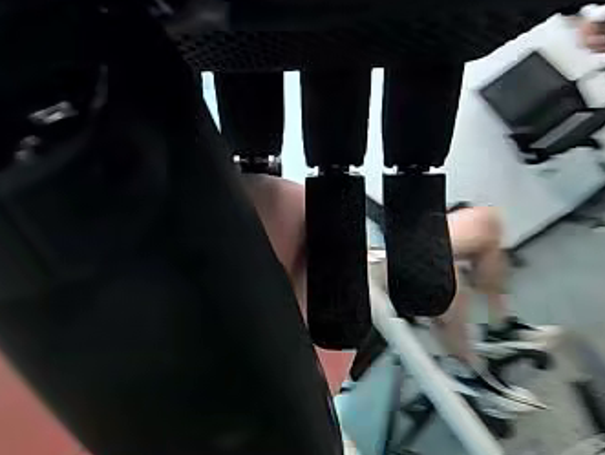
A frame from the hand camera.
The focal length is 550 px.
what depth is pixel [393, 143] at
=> 12.6 centimetres
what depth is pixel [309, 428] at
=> 7.6 centimetres
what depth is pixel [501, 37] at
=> 7.4 centimetres
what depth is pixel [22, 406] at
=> 9.7 centimetres
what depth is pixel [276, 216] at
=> 11.7 centimetres
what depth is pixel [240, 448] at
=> 6.9 centimetres
